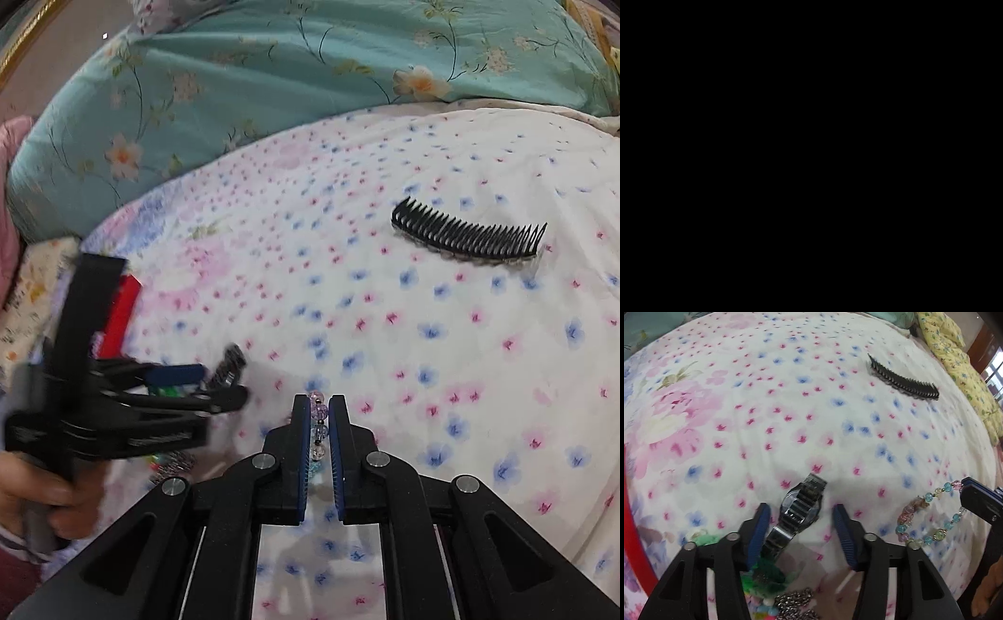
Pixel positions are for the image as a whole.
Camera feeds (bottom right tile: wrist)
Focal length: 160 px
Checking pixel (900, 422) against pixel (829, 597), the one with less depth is pixel (829, 597).
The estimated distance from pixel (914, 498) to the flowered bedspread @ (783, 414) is 14.8 cm.
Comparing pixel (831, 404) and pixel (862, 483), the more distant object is pixel (831, 404).
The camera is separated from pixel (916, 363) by 22.0 cm.
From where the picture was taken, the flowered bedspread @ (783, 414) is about 14.3 cm away.
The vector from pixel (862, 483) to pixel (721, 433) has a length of 13.4 cm.
